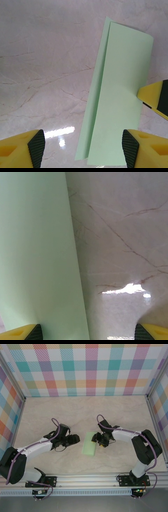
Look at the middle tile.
(1) would 10 mm of forward travel leave the gripper short of the sheet at (x=22, y=249)
(Y/N)
Solution: Y.
(2) What lateral correction lines the TCP up with the sheet at (x=22, y=249)? Tell me briefly.
Solution: Best guess: 38 mm left.
(3) Does pointing the jaws straight at the sheet at (x=22, y=249) require an upward or a downward shift in the gripper camera image? Answer in a sentence.
Solution: It has to go up to point at the sheet at (x=22, y=249).
